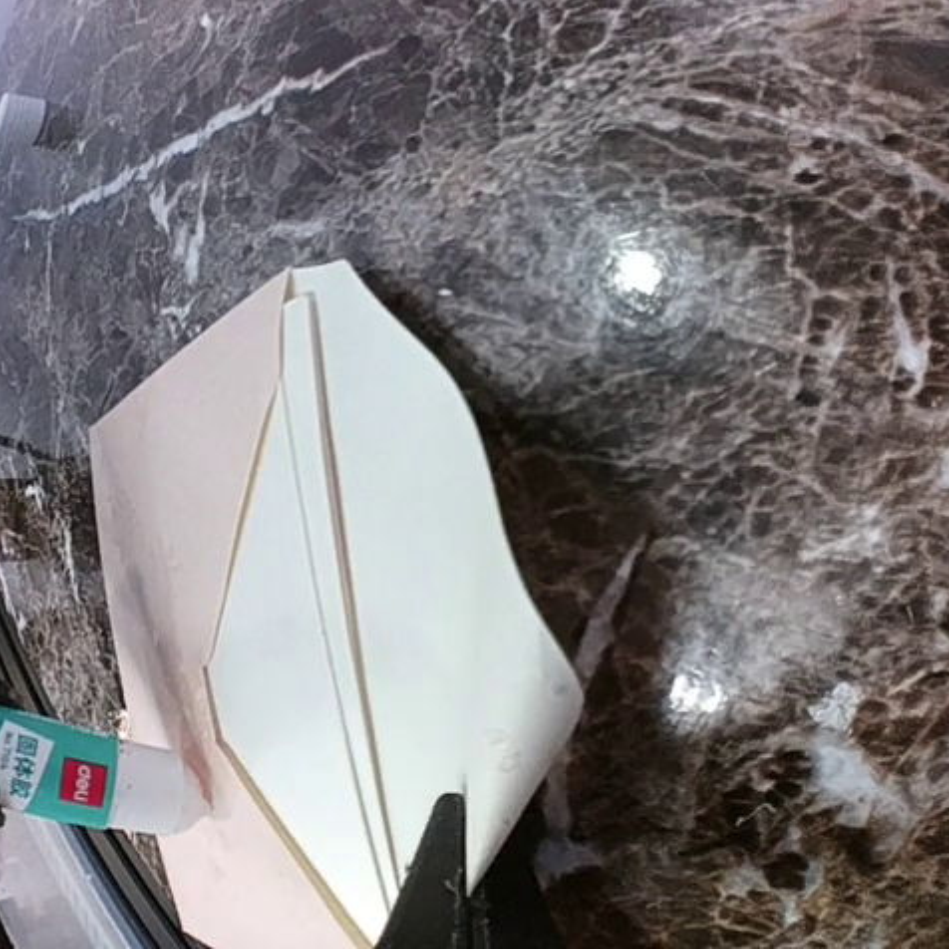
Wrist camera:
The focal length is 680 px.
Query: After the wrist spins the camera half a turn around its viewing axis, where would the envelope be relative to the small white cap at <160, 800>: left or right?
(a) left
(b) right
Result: a
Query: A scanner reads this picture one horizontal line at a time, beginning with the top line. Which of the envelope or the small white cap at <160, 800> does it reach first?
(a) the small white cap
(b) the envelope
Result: b
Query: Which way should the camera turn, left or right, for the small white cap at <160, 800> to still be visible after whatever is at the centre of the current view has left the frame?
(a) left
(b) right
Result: a
